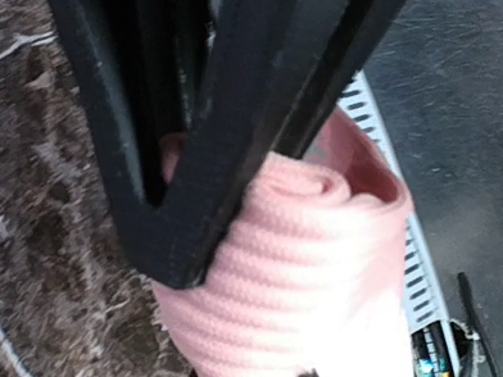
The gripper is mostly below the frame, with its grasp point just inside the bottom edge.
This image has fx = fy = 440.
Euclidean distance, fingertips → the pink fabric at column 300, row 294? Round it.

0.04 meters

